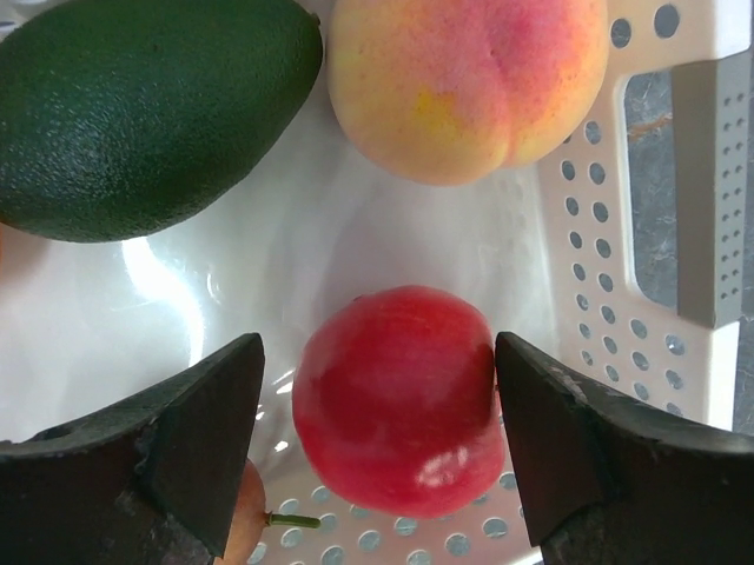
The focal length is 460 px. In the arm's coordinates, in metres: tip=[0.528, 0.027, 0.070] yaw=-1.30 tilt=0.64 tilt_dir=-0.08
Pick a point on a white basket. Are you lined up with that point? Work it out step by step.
White basket: at (103, 320)
Spot straight below the gripper: (376, 341)
Gap right in the image ≈ -0.095 m
Gap up in the image ≈ -0.002 m
Image right, in the arm's axes = (cos(yaw), sin(yaw)) = (cos(-1.30), sin(-1.30)) = (0.267, -0.964)
Image up, in the arm's axes = (-sin(yaw), cos(yaw)) = (0.964, 0.267)
Move = gap right × image right + gap up × image up = -0.095 × (0.267, -0.964) + (-0.002) × (0.964, 0.267) = (-0.027, 0.091) m
New position = tip + move = (0.528, 0.027) + (-0.027, 0.091) = (0.501, 0.118) m
Distance to move = √((-0.027)² + 0.091²) = 0.095 m
Lined up (within 0.02 m)? 0.095 ≥ 0.02, so no
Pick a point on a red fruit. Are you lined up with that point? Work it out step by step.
Red fruit: at (396, 414)
Spot straight below the gripper: (376, 341)
Gap right in the image ≈ -0.002 m
Gap up in the image ≈ -0.009 m
Image right, in the arm's axes = (cos(yaw), sin(yaw)) = (cos(-1.30), sin(-1.30)) = (0.267, -0.964)
Image up, in the arm's axes = (-sin(yaw), cos(yaw)) = (0.964, 0.267)
Move = gap right × image right + gap up × image up = -0.002 × (0.267, -0.964) + (-0.009) × (0.964, 0.267) = (-0.009, 0.000) m
New position = tip + move = (0.528, 0.027) + (-0.009, 0.000) = (0.519, 0.027) m
Distance to move = √((-0.009)² + 0.000²) = 0.009 m
Lined up (within 0.02 m)? 0.009 < 0.02, so yes
